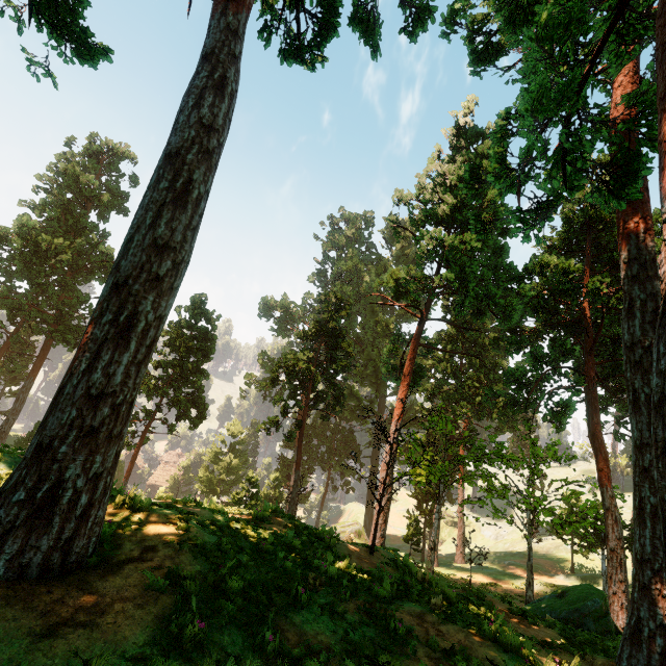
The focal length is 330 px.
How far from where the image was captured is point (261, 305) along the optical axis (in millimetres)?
54906

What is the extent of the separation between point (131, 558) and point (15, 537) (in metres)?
1.71

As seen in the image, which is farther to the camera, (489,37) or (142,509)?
(489,37)

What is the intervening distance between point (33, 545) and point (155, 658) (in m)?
2.04

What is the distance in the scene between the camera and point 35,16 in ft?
35.2

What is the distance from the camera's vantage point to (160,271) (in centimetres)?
550

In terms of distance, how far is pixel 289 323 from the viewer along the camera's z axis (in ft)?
203

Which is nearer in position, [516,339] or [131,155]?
[516,339]

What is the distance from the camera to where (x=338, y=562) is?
9422mm

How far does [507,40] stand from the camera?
899 cm

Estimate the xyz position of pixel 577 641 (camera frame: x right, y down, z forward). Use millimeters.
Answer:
(6355, 8035, 8672)

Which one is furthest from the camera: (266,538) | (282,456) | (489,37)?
(282,456)

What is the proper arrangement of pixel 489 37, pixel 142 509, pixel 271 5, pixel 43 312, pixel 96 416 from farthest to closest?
pixel 43 312 → pixel 489 37 → pixel 271 5 → pixel 142 509 → pixel 96 416

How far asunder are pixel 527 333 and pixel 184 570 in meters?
32.1

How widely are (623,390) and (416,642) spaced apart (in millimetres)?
34943

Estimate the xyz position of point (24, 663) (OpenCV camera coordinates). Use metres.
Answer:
(-2.97, 3.18, 3.21)

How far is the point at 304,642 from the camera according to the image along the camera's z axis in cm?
521

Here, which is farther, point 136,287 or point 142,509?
point 142,509

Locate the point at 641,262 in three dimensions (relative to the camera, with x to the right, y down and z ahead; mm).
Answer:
(8469, -1928, 9141)

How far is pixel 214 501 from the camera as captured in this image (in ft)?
35.7

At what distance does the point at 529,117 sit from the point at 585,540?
1383 inches

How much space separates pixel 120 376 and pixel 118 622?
3.06 metres

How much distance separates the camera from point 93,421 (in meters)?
4.74
